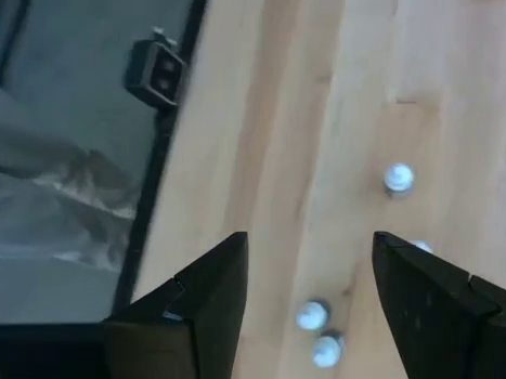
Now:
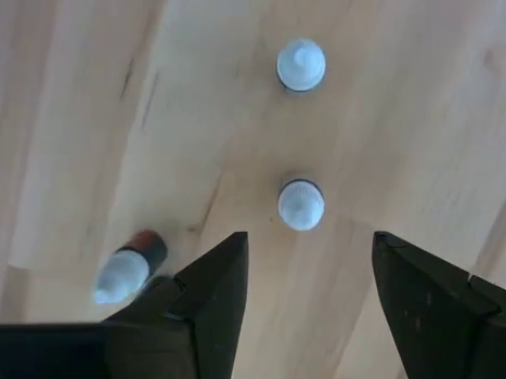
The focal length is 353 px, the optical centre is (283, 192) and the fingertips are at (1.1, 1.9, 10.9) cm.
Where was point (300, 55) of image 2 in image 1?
[397, 170]
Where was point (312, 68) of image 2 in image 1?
[405, 176]
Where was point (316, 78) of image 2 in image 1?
[409, 182]
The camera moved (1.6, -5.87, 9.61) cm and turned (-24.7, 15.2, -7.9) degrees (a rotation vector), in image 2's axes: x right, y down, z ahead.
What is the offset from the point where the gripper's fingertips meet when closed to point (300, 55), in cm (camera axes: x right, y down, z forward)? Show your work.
In image 1: (397, 170)
Lens distortion: small
Without the rotation = (397, 170) rotated by (24.7, -15.2, 7.9) degrees = (319, 19)
Shift in y = 19 - 55 = -36 px
Pixels from centre = 19 - 192 = -173 px
Depth = (focal length · move down - pixels from centre · move ahead) / shift = (353 · (-5.87) - (-173) · 9.61) / (-36) = (-2072.11 - (-1662.53)) / (-36) = -409.58 / (-36) = 11.4 cm
Right of the camera = (x - centre x) · depth / focal length = (300 - 283) · 11.4 / 353 = 0.5 cm
Down from the camera = (y - centre y) · depth / focal length = (55 - 192) · 11.4 / 353 = -4.4 cm
From the fingertips = (right, down, depth) - fingertips = (0.5, -4.4, 11.4) - (1.1, 1.9, 10.9) = (-0.6, -6.3, 0.5) cm
Between the fingers? no
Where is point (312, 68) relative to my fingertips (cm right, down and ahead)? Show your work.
In image 1: (405, 176)
Lens distortion: small
Without the rotation = (405, 176) rotated by (24.7, -15.2, 7.9) degrees = (325, 28)
Shift in y = 28 - 68 = -40 px
Pixels from centre = 28 - 192 = -164 px
Depth = (focal length · move down - pixels from centre · move ahead) / shift = (353 · (-5.87) - (-164) · 9.61) / (-40) = (-2072.11 - (-1576.04)) / (-40) = -496.07 / (-40) = 12.4 cm
Right of the camera = (x - centre x) · depth / focal length = (312 - 283) · 12.4 / 353 = 1.0 cm
Down from the camera = (y - centre y) · depth / focal length = (68 - 192) · 12.4 / 353 = -4.4 cm
From the fingertips = (right, down, depth) - fingertips = (1.0, -4.4, 12.4) - (1.1, 1.9, 10.9) = (-0.1, -6.3, 1.5) cm
Between the fingers? no
